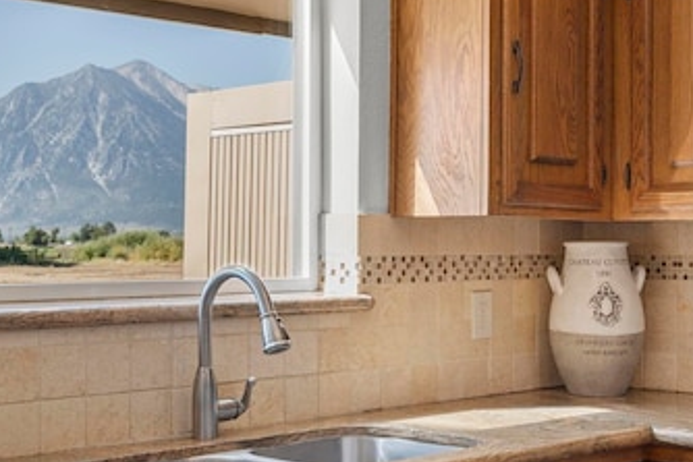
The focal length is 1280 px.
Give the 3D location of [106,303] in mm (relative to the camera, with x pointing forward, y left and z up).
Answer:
(2729, 504, -153)

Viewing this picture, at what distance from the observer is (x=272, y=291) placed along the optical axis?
10.2 ft

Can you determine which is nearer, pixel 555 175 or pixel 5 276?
pixel 5 276

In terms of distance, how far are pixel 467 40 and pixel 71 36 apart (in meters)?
0.90

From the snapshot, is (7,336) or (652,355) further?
(652,355)

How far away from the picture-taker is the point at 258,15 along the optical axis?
312 cm

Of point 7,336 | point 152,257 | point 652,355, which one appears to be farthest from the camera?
point 652,355

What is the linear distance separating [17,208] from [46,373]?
38cm

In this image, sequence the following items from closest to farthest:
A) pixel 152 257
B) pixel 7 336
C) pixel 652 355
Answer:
pixel 7 336
pixel 152 257
pixel 652 355

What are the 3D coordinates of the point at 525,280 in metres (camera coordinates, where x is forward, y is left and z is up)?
(3.50, -0.49, -0.14)

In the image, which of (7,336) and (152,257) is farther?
(152,257)

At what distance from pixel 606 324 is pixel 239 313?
1.04 meters

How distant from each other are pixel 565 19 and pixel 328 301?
2.97 feet

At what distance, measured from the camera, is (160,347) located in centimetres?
270

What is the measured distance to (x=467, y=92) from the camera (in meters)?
3.00

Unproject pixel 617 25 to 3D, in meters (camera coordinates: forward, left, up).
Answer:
(3.26, -0.69, 0.52)

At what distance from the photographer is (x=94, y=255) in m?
2.80

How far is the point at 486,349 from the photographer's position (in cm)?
338

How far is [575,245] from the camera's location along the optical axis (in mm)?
3360

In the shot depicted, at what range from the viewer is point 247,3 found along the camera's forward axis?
10.2ft

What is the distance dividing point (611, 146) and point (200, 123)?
41.5 inches

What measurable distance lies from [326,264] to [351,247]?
0.09m

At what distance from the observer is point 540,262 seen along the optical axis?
3542 millimetres
